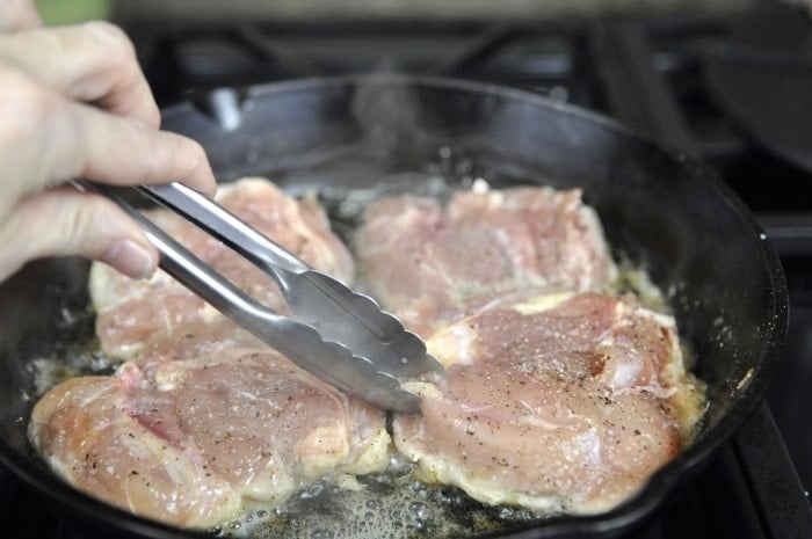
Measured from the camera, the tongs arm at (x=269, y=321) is 413 millimetres away.
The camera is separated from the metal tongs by 422 millimetres.
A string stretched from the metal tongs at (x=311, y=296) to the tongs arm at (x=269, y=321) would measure 19 millimetres.
